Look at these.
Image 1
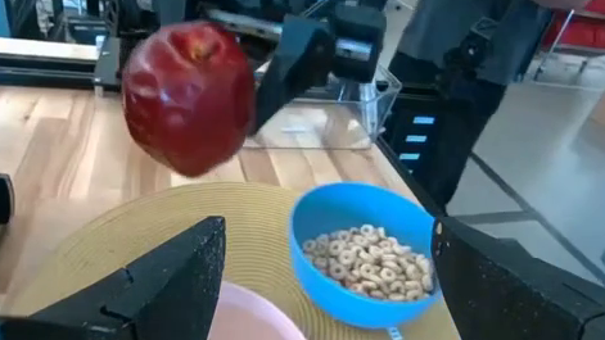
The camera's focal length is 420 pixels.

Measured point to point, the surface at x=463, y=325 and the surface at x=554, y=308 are 0.03 m apart.
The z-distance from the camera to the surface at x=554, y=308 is 0.06 m.
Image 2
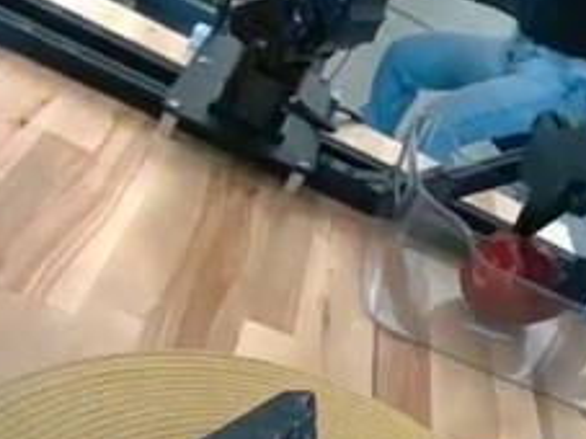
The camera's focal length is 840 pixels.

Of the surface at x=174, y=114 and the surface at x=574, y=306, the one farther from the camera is the surface at x=174, y=114.
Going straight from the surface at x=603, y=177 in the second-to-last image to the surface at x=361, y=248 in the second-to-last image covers 3.26 m.
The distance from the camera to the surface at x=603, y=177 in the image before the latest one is 2.93 m.
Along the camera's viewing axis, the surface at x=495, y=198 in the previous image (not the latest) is 2.43 m out.
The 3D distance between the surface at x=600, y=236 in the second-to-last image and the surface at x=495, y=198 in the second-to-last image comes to 0.58 m.
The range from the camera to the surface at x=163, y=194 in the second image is 0.62 m.
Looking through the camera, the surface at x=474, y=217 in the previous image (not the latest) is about 2.22 m away.
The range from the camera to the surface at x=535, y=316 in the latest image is 0.60 m.
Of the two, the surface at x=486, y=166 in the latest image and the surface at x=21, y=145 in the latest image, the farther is the surface at x=486, y=166 in the latest image.
